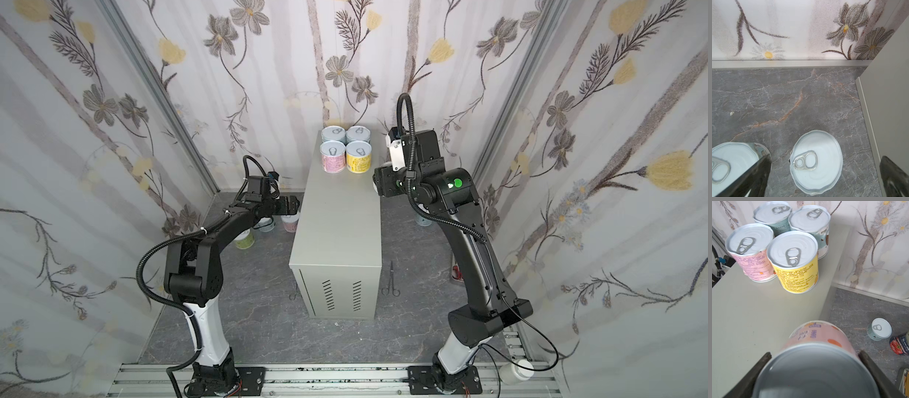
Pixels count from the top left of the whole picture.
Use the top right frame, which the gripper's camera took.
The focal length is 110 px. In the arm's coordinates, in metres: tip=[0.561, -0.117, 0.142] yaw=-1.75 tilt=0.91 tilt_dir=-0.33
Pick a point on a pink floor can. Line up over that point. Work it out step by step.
Pink floor can: at (815, 163)
Spot straight below the gripper: (814, 157)
Gap right in the picture ≈ 0.001 m
Gap up in the picture ≈ -0.008 m
Picture right, in the arm's axes = (cos(yaw), sin(yaw)) = (cos(-1.75), sin(-1.75)) = (-0.178, -0.984)
Picture up, in the arm's axes = (-sin(yaw), cos(yaw)) = (0.984, -0.178)
Move = gap right × picture right + gap up × picture up = 0.001 × (-0.178, -0.984) + (-0.008) × (0.984, -0.178) = (-0.008, 0.000) m
Goal = tip + move = (0.561, -0.117) + (-0.008, 0.000) = (0.553, -0.117) m
Distance to move = √((-0.008)² + 0.000²) = 0.008 m
Already lined up (within 0.02 m)? 0.008 < 0.02, so yes
